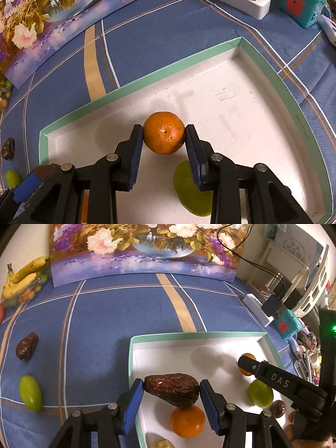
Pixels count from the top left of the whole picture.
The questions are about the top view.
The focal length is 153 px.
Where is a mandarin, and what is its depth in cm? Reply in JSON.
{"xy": [163, 133], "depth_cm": 10.7}
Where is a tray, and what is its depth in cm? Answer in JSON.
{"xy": [138, 85], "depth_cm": 15.5}
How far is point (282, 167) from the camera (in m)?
0.096
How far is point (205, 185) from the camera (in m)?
0.065
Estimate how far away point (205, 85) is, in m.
0.159
